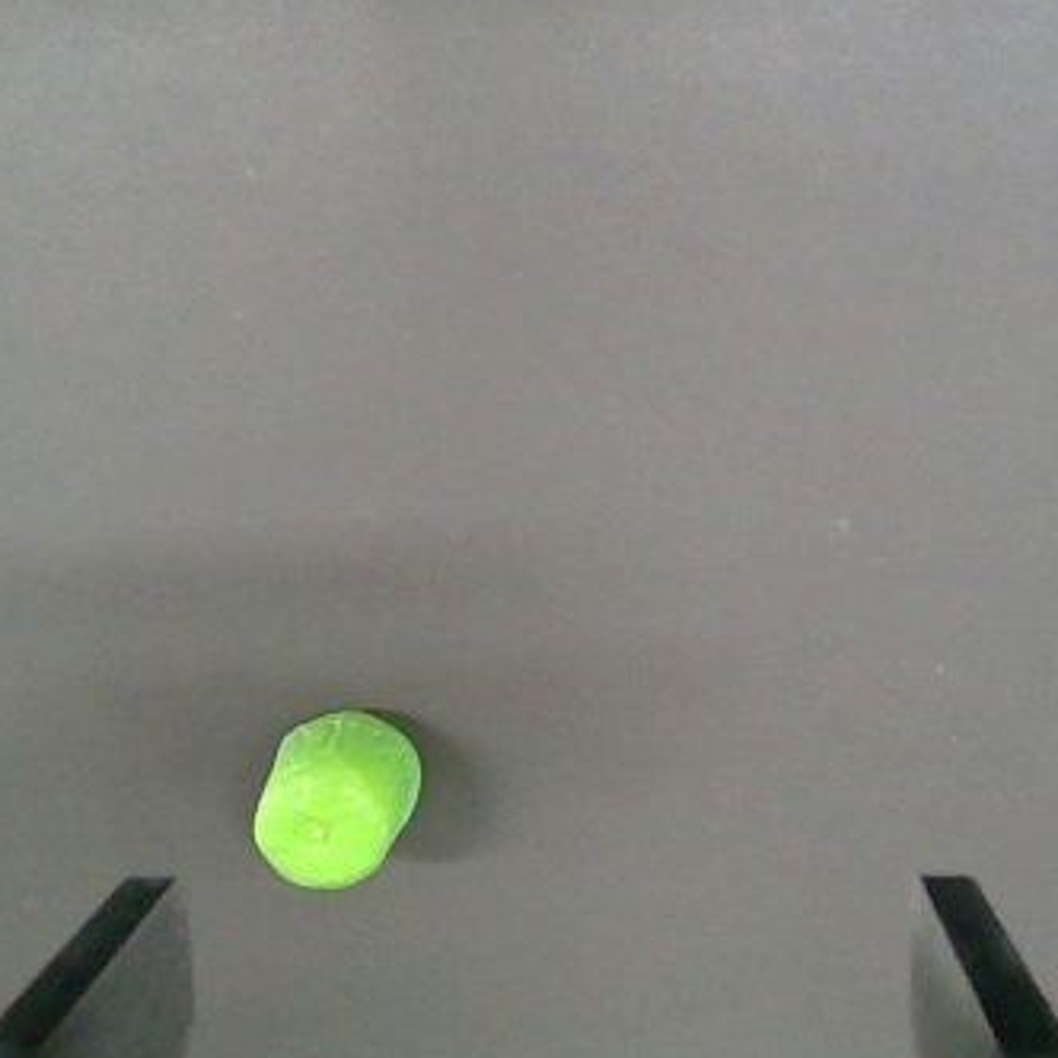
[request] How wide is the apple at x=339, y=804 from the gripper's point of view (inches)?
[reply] 2.6 inches.
